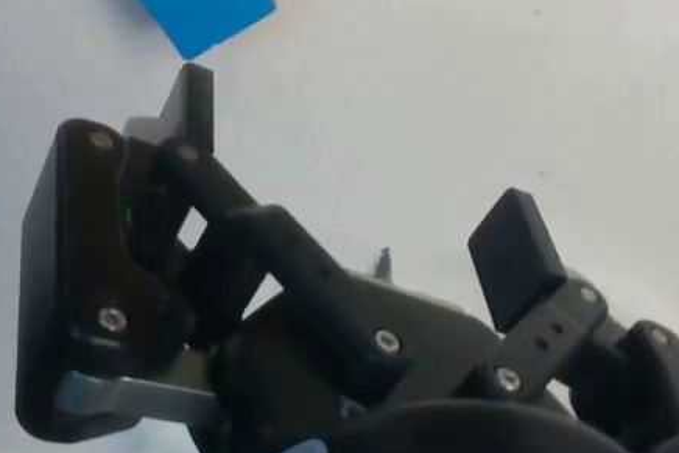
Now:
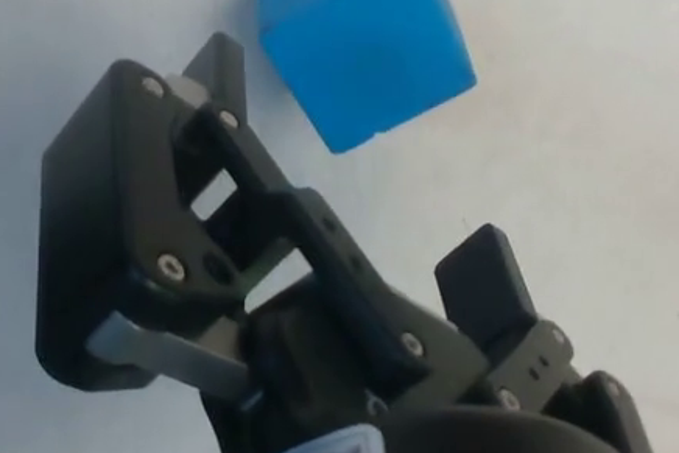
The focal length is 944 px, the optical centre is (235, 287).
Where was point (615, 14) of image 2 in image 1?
out of view
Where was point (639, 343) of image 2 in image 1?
[421, 216]
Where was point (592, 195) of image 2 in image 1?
[375, 101]
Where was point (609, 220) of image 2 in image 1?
[389, 120]
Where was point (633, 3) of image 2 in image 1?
out of view
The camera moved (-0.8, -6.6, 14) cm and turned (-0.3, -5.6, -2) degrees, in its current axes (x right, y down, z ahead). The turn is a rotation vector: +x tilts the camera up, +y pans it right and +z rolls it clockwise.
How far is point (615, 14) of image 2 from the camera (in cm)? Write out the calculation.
In image 1: out of view, so can't triangulate
Depth ≈ 32.4 cm
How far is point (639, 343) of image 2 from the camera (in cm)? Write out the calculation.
In image 1: (421, 216)
Lens distortion: small
Without the rotation = (421, 216) rotated by (0.3, 5.6, 2) degrees = (522, 218)
Disparity in y = 218 - 343 = -125 px
Pixels from centre = 218 - 287 = -69 px
Depth = (focal length · move down - pixels from centre · move ahead) / disparity = (944 · (-6.6) - (-69) · 14) / (-125) = (-6230.4 - (-966)) / (-125) = -5264.4 / (-125) = 42.1 cm
